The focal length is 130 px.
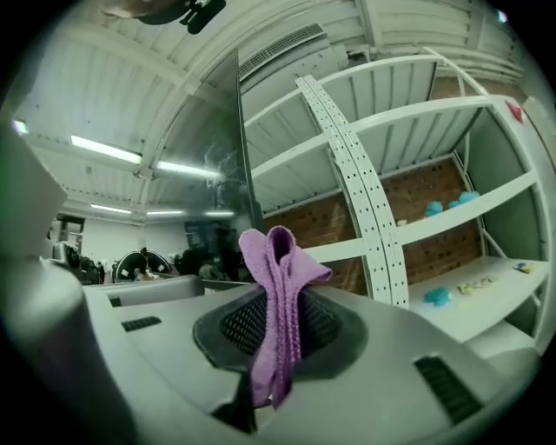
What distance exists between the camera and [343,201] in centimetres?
102.7

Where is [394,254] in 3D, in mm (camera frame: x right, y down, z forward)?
(328, 98, 301)

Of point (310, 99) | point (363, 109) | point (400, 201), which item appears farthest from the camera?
point (400, 201)

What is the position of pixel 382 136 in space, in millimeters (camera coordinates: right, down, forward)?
(500, -412, 481)

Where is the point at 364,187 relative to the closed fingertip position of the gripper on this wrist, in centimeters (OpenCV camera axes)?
(28.1, -16.0, 27.4)

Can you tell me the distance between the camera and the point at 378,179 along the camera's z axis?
1.189 ft

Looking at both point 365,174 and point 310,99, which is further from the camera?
point 310,99

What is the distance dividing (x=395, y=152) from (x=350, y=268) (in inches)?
33.57

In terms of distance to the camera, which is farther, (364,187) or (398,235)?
(364,187)

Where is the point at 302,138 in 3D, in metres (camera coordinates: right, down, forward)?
(0.183, -0.668, 0.970)

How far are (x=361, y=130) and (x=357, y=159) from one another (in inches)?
5.47

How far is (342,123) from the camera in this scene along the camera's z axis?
0.433 meters

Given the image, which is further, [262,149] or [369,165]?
[262,149]

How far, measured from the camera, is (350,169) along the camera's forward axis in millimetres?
403

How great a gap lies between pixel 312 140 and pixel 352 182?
9.89 inches

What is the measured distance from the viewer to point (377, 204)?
352 millimetres

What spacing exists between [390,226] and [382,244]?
6.0 cm

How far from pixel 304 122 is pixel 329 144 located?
54.9 centimetres

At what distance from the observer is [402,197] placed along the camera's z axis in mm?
809

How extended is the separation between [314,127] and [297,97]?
306 millimetres

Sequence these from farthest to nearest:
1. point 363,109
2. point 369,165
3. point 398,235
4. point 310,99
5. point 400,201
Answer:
point 400,201, point 363,109, point 310,99, point 369,165, point 398,235

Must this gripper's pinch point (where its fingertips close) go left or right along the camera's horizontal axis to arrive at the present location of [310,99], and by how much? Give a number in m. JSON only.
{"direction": "right", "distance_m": 0.157}

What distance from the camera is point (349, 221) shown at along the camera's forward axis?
0.984m

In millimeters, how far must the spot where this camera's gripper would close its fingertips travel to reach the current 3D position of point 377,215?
392

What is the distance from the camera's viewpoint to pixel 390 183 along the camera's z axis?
0.874 m

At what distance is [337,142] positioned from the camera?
432 mm
